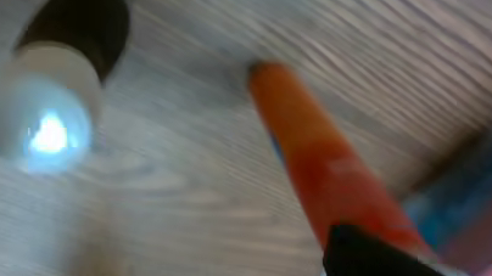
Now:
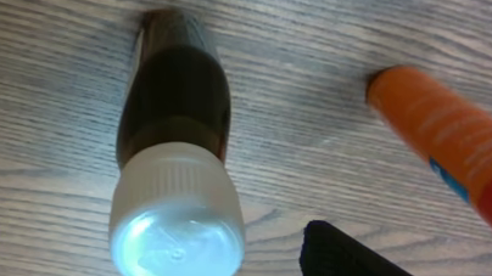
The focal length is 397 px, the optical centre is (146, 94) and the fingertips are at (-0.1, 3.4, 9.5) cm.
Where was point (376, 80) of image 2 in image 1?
[257, 70]
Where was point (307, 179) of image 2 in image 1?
[183, 143]
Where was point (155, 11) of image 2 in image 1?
out of view
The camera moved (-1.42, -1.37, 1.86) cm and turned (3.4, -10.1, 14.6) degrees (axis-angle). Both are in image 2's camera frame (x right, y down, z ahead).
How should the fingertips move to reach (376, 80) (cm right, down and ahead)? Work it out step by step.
Match in image 1: (257, 70)
Lens distortion: small
With the camera's turn undone = (257, 70) rotated by (-3.4, 10.1, -14.6) degrees = (328, 54)
Disparity in x = 328 - 376 = -48 px
Pixels from centre = 328 - 146 = 182 px
Depth = (focal length × move right - pixels from centre × move ahead) / disparity = (397 × (-1.42) - 182 × 1.86) / (-48) = (-563.74 - 338.52) / (-48) = -902.26 / (-48) = 18.8 cm
Right of the camera = (x - centre x) × depth / focal length = (376 - 146) × 18.8 / 397 = 10.9 cm
Down from the camera = (y - centre y) × depth / focal length = (80 - 94) × 18.8 / 397 = -0.7 cm
Offset = (right, down, depth) - fingertips = (10.9, -0.7, 18.8) - (-0.1, 3.4, 9.5) = (11.0, -4.1, 9.3) cm
Between the fingers? no
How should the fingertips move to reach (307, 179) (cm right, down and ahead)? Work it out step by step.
Match in image 1: (183, 143)
Lens distortion: small
With the camera's turn undone = (183, 143) rotated by (-3.4, 10.1, -14.6) degrees = (270, 149)
Disparity in x = 270 - 307 = -37 px
Pixels from centre = 270 - 146 = 124 px
Depth = (focal length × move right - pixels from centre × move ahead) / disparity = (397 × (-1.42) - 124 × 1.86) / (-37) = (-563.74 - 230.64) / (-37) = -794.38 / (-37) = 21.5 cm
Right of the camera = (x - centre x) × depth / focal length = (307 - 146) × 21.5 / 397 = 8.7 cm
Down from the camera = (y - centre y) × depth / focal length = (179 - 94) × 21.5 / 397 = 4.6 cm
Offset = (right, down, depth) - fingertips = (8.7, 4.6, 21.5) - (-0.1, 3.4, 9.5) = (8.8, 1.2, 12.0) cm
Between the fingers? no
